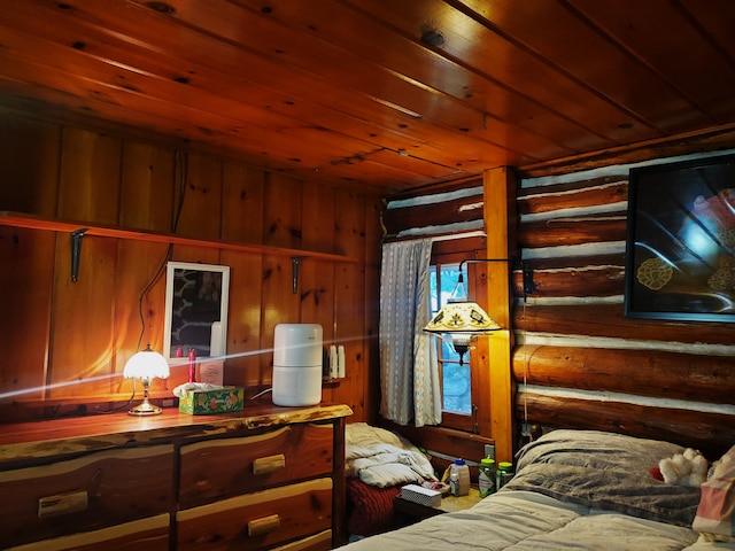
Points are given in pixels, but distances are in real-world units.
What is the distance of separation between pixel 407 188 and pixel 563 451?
74.7 inches

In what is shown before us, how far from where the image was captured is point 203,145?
106 inches

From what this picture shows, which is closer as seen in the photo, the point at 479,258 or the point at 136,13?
the point at 136,13

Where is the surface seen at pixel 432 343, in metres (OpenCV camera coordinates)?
(0.38, 0.40, 3.17)

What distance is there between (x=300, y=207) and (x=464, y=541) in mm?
2108

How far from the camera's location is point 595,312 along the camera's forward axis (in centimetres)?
262

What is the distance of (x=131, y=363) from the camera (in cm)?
234

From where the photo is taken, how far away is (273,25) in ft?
5.22

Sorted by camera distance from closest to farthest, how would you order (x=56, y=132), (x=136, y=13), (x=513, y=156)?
(x=136, y=13), (x=56, y=132), (x=513, y=156)

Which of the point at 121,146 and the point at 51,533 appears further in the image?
the point at 121,146

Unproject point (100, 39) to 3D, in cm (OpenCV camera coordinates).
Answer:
(-83, -73, 168)

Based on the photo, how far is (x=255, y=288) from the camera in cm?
297

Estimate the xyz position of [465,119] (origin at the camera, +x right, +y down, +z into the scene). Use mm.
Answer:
(420, -665, 2303)

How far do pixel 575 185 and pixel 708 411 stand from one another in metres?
1.22

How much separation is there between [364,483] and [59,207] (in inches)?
75.2

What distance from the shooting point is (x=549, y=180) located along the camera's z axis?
9.55 ft

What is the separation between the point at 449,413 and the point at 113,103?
7.75ft

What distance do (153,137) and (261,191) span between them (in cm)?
66

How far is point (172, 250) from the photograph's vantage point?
266cm

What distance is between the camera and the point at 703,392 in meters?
2.25

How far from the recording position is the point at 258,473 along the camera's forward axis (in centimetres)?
230

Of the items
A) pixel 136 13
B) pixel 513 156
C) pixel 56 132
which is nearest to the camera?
pixel 136 13

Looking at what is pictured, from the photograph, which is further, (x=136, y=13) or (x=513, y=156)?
(x=513, y=156)
